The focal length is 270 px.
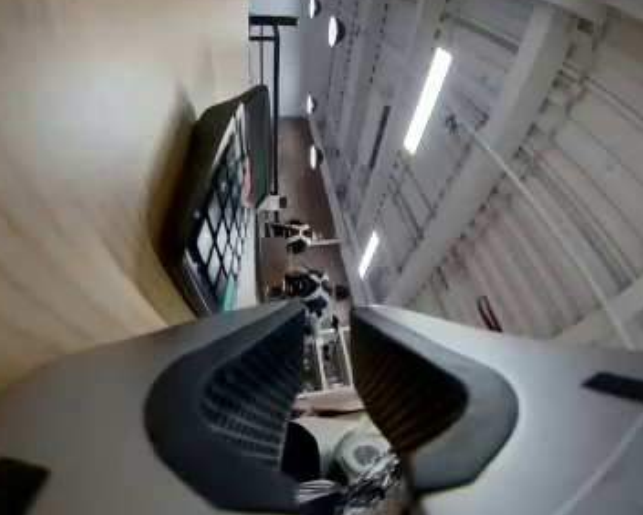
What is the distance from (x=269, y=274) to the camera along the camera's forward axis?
3.992 ft

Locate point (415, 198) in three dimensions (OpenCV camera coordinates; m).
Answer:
(1.371, -0.814, 3.807)

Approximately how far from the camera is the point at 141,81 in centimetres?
6.9

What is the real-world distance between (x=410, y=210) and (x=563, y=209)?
7.704 ft

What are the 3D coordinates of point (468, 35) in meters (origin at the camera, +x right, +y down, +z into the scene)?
(1.603, -2.204, 2.028)

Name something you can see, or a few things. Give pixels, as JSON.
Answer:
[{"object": "calculator", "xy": [221, 203]}]

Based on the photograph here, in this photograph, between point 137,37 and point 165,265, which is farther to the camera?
point 165,265

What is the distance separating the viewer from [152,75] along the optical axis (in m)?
0.076

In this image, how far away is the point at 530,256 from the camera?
2190mm

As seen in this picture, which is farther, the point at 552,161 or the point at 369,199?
the point at 369,199

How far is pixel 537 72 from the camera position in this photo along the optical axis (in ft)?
4.470

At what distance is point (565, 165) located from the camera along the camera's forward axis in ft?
5.347

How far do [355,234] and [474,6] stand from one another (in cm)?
388.6

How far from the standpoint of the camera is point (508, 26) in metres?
1.558

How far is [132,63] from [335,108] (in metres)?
5.112

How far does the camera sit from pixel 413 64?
2.830 m

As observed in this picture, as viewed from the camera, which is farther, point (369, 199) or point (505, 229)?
point (369, 199)

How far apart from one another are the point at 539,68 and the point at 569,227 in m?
1.238
